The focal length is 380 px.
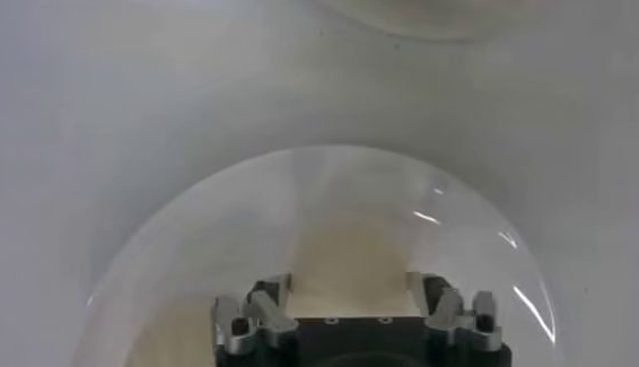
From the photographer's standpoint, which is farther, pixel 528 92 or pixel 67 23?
pixel 528 92

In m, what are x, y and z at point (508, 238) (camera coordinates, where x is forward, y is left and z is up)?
(0.244, -0.127, -0.037)

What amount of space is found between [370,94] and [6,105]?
8.71 inches

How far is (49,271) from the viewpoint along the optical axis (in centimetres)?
23.1

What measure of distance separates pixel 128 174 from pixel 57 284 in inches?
3.12

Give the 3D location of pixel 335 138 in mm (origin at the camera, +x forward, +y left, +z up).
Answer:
(247, -11, 29)

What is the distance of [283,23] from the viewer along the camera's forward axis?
9.59 inches

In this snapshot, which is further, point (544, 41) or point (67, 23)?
point (544, 41)

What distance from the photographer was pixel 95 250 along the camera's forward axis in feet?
0.766

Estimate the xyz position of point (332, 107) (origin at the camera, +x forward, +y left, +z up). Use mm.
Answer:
(247, -9, 49)

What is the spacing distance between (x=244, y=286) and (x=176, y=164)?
8.7cm

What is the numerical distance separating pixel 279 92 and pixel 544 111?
0.613 ft

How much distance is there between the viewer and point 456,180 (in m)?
0.235

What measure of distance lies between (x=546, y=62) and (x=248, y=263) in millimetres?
247

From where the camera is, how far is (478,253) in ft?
0.802

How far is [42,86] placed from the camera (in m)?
0.231

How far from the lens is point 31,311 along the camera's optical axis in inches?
9.06

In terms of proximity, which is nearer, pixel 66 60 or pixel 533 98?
pixel 66 60

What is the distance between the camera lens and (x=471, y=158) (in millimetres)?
256

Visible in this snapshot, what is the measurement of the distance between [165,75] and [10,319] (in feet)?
0.572

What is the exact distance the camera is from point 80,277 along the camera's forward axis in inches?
9.16
